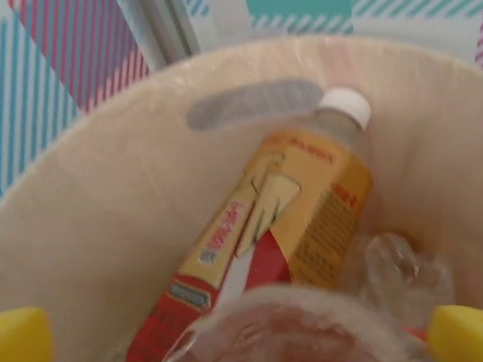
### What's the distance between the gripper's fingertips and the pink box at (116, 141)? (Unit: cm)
Not visible

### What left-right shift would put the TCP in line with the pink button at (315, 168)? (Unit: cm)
Not visible

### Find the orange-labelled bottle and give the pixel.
(274, 221)

